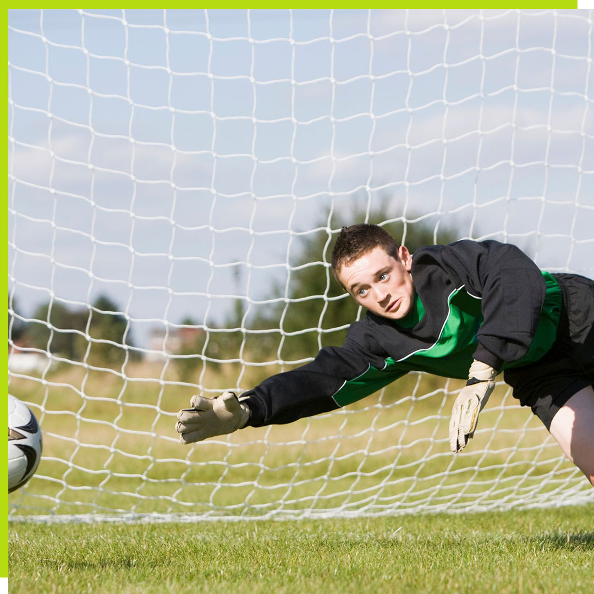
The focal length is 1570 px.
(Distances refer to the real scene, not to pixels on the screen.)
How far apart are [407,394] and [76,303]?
1343 cm

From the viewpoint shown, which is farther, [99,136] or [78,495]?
[78,495]

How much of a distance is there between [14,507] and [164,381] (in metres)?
1.53

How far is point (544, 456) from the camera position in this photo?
17391 mm

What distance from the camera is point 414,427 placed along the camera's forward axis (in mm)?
22844

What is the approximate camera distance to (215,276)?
36.7ft

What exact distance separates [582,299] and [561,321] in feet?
0.46

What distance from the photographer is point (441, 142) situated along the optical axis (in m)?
11.2

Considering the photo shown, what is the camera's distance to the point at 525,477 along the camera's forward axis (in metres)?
11.9

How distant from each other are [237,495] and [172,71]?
4.05m

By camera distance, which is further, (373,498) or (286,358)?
(286,358)

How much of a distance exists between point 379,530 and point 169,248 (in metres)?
3.27

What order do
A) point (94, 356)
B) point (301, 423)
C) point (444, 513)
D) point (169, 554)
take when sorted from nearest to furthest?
point (169, 554), point (444, 513), point (301, 423), point (94, 356)

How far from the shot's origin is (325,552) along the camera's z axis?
6582 millimetres

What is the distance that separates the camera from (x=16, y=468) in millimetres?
6781

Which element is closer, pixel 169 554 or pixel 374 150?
pixel 169 554

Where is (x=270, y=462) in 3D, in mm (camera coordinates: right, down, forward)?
(-281, 1775, 16875)

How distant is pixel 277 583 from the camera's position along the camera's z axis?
530cm

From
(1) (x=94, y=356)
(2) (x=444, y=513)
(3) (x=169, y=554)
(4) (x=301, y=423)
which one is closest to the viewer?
(3) (x=169, y=554)

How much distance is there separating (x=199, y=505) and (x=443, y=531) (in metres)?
3.10

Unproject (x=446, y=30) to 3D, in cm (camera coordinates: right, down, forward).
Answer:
(107, -190, 1123)

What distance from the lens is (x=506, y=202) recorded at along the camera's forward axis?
1137 centimetres

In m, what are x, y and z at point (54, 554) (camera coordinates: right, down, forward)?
(-1.01, 1.07, 6.52)
